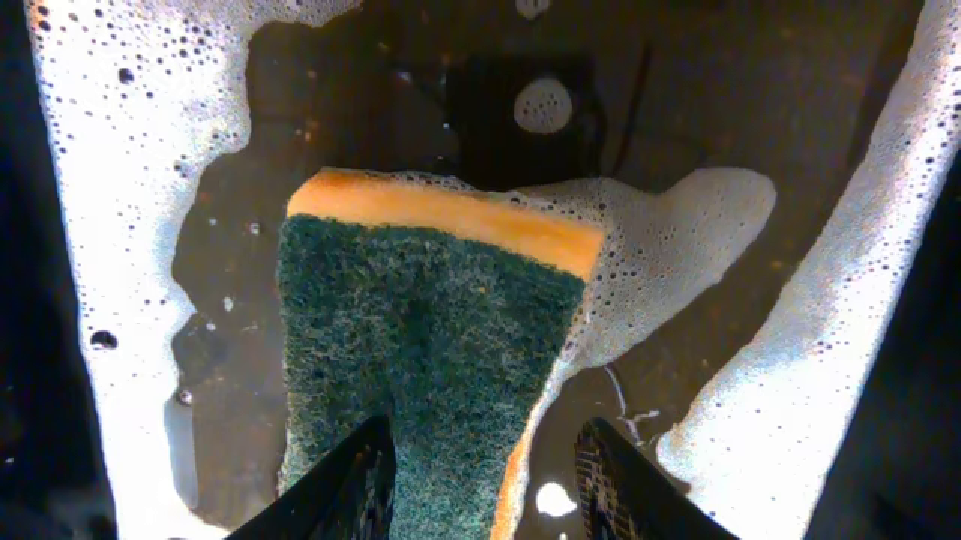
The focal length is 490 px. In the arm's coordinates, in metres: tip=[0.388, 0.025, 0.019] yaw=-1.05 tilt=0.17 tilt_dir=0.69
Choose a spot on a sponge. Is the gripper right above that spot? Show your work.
Sponge: at (428, 345)
Where the gripper would land: (479, 442)
Error right in the picture ~ -0.009 m
Error up in the picture ~ 0.020 m
Picture right, in the arm's axes = (cos(yaw), sin(yaw)) = (cos(-1.05), sin(-1.05)) = (0.498, -0.867)
Picture up, in the arm's axes = (-sin(yaw), cos(yaw)) = (0.867, 0.498)
Move = error right * picture right + error up * picture up = -0.009 * (0.498, -0.867) + 0.020 * (0.867, 0.498) = (0.013, 0.018) m
Goal = tip + move = (0.388, 0.025) + (0.013, 0.018) = (0.401, 0.043) m
Distance to move = sqrt(0.013**2 + 0.018**2) = 0.022 m
Lined up (within 0.02 m)? 0.022 >= 0.02, so no
